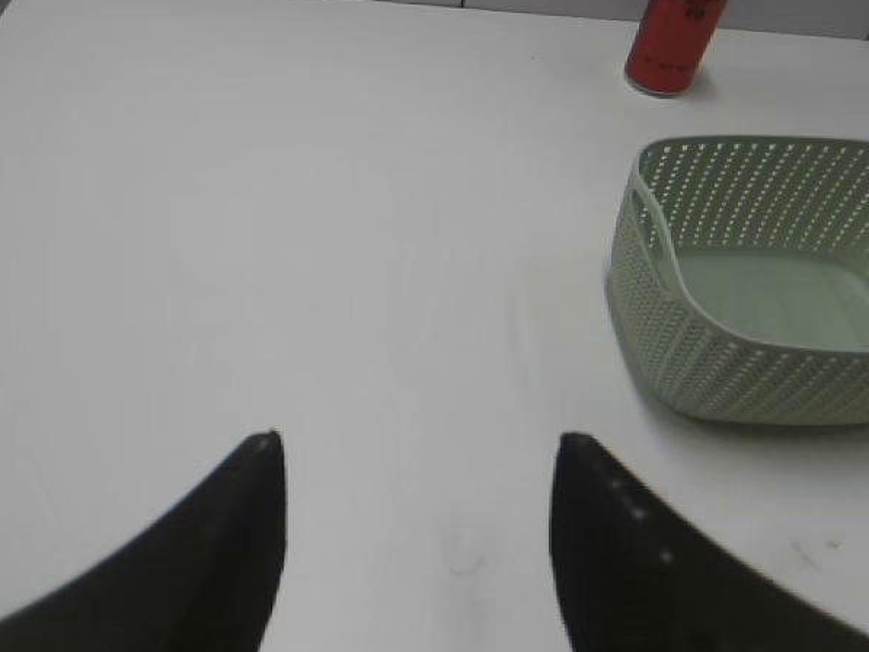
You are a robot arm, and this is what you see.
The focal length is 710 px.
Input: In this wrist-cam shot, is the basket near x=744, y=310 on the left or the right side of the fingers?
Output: right
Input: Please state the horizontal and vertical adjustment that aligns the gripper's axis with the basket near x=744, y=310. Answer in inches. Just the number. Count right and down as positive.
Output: (7.8, 3.3)
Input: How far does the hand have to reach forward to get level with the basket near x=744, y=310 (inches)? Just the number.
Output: 11.9
